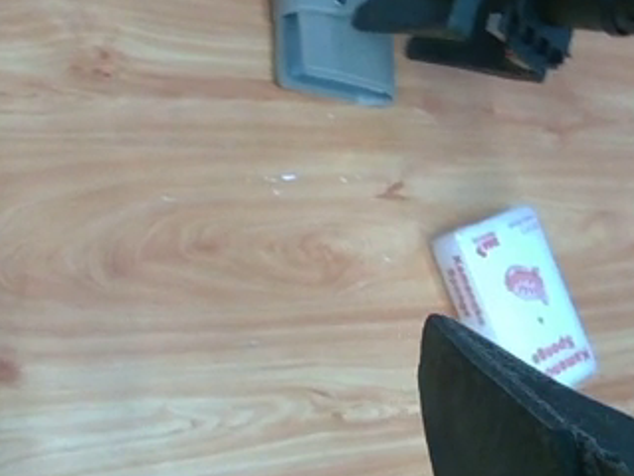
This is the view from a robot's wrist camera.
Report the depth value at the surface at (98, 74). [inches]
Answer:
It's roughly 17.6in from the lens.
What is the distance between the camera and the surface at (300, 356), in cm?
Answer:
47.5cm, roughly.
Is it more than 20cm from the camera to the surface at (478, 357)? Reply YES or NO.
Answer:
NO.
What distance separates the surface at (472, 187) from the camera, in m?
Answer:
About 0.577m from the camera.
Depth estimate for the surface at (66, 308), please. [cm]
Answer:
Depth: 40.8cm.
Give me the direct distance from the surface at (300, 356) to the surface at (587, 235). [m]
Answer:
Somewhere around 0.255m.
